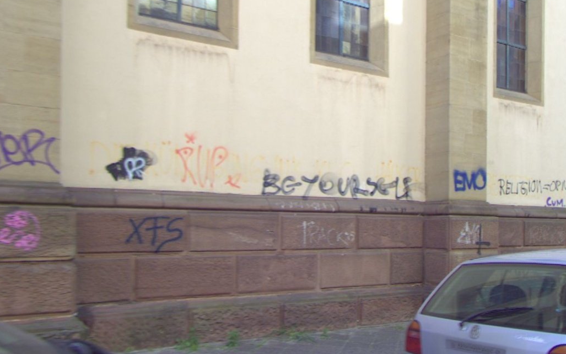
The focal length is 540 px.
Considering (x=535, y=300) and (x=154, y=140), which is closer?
(x=535, y=300)

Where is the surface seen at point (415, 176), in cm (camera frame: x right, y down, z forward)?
(201, -1, 821)

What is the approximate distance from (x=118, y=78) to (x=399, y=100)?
408cm

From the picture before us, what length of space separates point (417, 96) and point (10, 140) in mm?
5630

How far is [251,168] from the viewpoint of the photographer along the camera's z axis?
22.5ft

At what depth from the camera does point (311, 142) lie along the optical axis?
735 centimetres

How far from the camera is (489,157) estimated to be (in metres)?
9.05

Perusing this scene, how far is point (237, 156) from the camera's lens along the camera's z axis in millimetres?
6788

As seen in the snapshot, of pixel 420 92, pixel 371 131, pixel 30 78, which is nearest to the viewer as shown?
pixel 30 78

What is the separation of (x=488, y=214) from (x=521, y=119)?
2.36 m

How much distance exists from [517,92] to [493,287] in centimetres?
701

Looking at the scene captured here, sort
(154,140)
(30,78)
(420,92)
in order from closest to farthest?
(30,78) → (154,140) → (420,92)

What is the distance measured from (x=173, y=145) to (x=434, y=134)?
154 inches

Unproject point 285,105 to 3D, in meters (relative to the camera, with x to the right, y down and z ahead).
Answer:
(0.03, -0.89, 7.15)

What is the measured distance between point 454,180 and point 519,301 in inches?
201

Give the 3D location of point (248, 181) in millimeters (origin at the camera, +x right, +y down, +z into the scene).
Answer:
(-434, 52, 6846)

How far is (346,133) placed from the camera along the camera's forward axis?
764 cm

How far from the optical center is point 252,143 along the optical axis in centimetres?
688

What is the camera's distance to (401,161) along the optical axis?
8.13 metres

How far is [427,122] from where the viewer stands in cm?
816

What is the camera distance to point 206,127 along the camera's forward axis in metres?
6.61

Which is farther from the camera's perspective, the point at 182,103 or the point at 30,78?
the point at 182,103

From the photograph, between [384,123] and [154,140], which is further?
[384,123]
